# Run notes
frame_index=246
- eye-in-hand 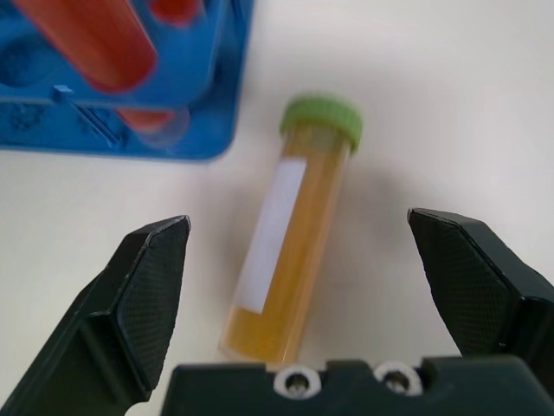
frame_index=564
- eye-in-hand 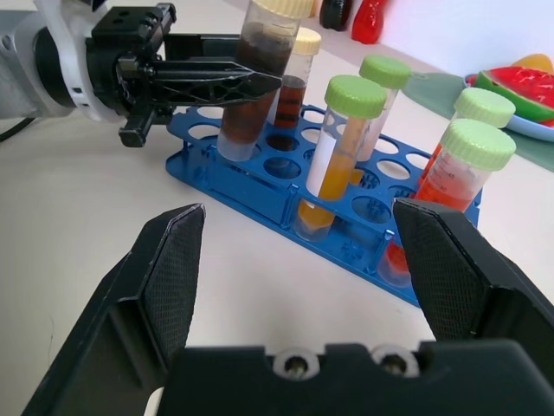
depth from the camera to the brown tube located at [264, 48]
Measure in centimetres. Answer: Estimated at 19.1 cm.
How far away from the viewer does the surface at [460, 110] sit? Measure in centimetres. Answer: About 22.5 cm.
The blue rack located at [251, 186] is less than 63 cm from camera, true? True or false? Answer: True
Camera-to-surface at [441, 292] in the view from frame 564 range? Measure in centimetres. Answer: It's 7.7 cm away.
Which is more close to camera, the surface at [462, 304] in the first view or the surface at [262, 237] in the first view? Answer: I'd say the surface at [462, 304] in the first view.
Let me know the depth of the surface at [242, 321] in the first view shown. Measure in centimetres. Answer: Roughly 12.0 cm from the viewpoint.
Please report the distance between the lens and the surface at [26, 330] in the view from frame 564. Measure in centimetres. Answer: It's about 17.9 cm away.
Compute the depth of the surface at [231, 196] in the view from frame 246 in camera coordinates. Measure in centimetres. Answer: Somewhere near 15.5 cm.
